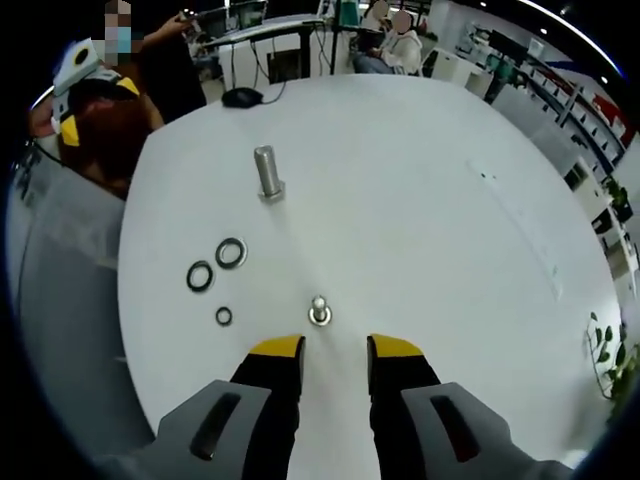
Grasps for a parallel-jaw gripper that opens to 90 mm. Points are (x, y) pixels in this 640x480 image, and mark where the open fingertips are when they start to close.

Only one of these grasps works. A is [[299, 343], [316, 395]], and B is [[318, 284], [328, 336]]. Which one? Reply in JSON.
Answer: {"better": "B", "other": "misses"}

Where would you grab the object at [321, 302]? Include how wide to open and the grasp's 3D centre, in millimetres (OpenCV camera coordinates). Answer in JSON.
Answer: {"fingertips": [[301, 313], [338, 315]], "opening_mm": 32, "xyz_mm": [-6, 59, 171]}

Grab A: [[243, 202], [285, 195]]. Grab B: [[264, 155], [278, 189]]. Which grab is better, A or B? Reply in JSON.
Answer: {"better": "B", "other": "misses"}

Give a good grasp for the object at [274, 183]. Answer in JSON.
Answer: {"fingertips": [[249, 174], [287, 170]]}

